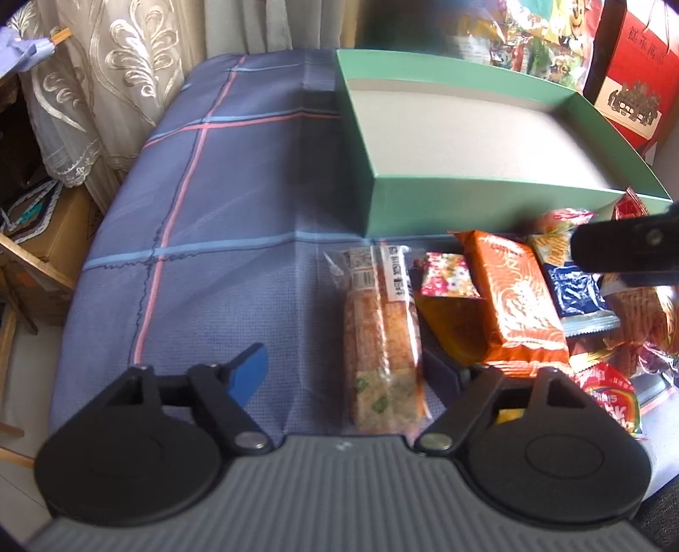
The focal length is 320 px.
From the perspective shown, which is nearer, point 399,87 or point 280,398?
point 280,398

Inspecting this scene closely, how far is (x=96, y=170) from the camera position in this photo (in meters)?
0.472

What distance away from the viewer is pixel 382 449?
5.8 centimetres

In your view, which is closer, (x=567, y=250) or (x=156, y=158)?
(x=567, y=250)

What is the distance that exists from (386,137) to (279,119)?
0.112 metres

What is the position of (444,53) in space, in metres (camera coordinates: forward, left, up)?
(0.379, -0.156, 0.334)

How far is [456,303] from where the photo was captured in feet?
0.567

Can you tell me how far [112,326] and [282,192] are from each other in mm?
162

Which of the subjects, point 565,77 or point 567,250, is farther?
point 565,77

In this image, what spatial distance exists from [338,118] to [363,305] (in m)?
0.222

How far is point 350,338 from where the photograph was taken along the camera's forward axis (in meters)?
0.151

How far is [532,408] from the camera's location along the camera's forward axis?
0.065 m

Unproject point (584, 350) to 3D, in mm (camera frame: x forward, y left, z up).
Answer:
(151, -152, -49)

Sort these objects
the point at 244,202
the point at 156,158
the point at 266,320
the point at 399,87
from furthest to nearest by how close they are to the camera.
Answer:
the point at 399,87, the point at 156,158, the point at 244,202, the point at 266,320

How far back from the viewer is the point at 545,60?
345 mm

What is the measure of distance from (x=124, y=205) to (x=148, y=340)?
14.2cm

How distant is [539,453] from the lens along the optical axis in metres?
0.048

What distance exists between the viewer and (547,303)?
161 millimetres

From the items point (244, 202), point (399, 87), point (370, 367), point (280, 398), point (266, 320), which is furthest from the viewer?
point (399, 87)

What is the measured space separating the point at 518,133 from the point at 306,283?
31.4cm

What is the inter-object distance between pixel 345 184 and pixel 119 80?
0.401 meters

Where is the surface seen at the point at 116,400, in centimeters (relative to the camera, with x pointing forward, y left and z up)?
(6.8, 6.5, -3.7)

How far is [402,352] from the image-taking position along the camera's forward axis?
0.139 m
